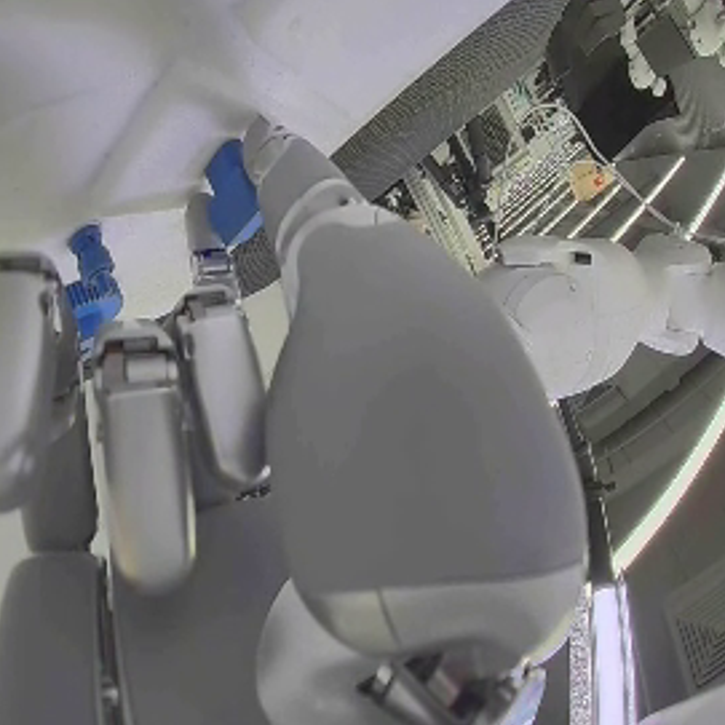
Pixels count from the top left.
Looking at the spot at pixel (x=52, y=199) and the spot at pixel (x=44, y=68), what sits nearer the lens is the spot at pixel (x=44, y=68).
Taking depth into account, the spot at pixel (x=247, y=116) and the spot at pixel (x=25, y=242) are 0.090 m apart.
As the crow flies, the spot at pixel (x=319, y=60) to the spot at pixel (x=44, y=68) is 0.096 m.
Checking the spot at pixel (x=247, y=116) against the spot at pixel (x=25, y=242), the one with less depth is the spot at pixel (x=25, y=242).
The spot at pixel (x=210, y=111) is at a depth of 0.099 m.
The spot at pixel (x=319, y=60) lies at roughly 0.113 m from the camera.
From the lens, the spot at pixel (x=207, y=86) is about 0.088 m away.
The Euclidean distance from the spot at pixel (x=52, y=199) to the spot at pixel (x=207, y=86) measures 0.058 m.
